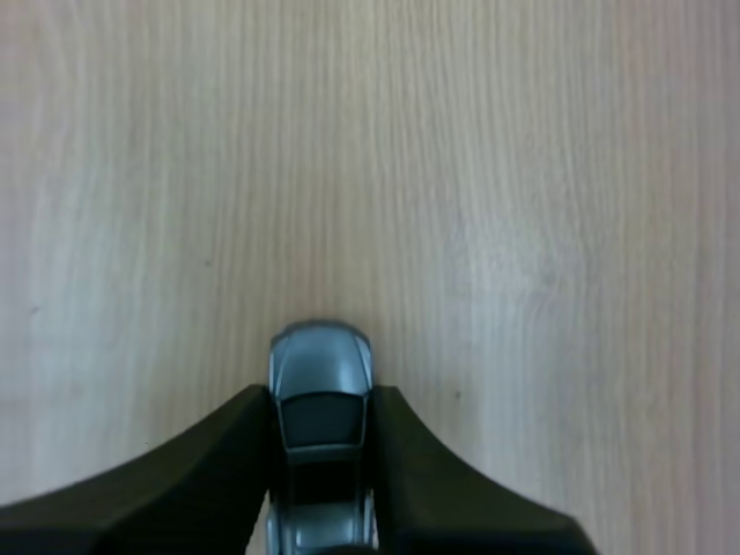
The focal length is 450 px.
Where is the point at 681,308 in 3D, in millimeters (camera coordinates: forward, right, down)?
(137, 95, 8)

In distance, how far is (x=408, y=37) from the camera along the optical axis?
0.429ft

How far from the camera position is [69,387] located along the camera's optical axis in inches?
4.72

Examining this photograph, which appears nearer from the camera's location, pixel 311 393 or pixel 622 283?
pixel 311 393

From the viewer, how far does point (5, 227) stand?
0.391 feet

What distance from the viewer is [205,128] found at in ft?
0.41

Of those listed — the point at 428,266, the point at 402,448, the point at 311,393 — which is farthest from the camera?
the point at 428,266

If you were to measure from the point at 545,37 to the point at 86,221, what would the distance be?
0.14 m

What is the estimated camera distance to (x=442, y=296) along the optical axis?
0.427 ft

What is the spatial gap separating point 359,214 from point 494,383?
63 mm

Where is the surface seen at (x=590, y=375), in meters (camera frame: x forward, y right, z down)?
(0.134, 0.065, 0.028)

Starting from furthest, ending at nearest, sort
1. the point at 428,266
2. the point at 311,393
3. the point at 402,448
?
the point at 428,266, the point at 311,393, the point at 402,448

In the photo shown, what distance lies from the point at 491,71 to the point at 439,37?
18mm

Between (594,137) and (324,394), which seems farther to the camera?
(594,137)

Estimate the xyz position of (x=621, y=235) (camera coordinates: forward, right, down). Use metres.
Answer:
(0.136, 0.076, -0.014)

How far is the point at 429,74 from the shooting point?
131 mm

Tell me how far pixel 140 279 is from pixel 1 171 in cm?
4.6

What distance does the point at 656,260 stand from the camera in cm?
13.7

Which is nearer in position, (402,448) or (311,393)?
(402,448)

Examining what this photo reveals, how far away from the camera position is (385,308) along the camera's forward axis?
0.13 m

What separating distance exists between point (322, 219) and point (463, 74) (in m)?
0.06

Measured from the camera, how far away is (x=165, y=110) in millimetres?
124
